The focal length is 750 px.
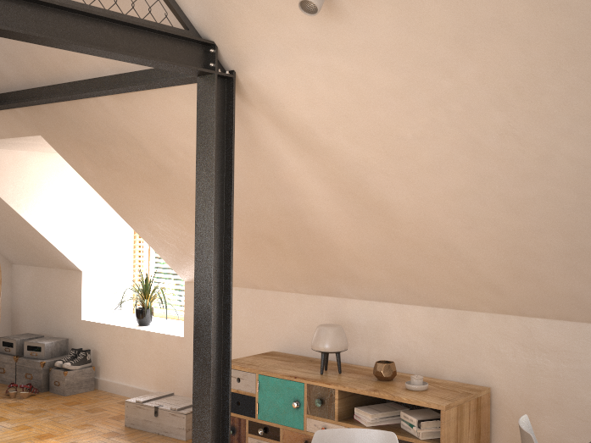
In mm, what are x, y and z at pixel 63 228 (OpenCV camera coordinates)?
(-2172, 62, 7101)

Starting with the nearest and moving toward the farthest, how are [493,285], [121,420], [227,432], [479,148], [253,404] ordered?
1. [479,148]
2. [227,432]
3. [493,285]
4. [253,404]
5. [121,420]

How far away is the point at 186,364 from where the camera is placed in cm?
632

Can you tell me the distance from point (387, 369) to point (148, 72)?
2274 millimetres

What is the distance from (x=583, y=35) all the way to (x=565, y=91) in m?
0.30

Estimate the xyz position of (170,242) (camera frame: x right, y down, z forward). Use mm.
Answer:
(-963, 162, 5810)

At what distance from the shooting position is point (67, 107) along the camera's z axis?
189 inches

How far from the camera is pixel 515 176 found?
11.3 ft

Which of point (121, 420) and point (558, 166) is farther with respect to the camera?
point (121, 420)

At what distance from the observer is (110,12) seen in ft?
10.6

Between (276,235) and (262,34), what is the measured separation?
1.80 metres

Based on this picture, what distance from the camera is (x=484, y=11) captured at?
2.79 m

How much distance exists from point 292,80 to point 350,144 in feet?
1.50

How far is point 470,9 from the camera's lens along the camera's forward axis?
9.23ft

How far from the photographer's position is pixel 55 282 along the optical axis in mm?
7559

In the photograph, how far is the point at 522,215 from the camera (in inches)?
144

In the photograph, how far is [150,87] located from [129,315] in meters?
3.95

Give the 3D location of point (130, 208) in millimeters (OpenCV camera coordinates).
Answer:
(-1229, -96, 5629)

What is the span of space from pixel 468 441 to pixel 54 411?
3.61 metres

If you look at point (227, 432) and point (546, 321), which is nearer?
point (227, 432)

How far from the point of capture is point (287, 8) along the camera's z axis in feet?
10.6

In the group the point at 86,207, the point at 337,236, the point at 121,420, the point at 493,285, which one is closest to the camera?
the point at 493,285

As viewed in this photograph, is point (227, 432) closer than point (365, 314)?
Yes
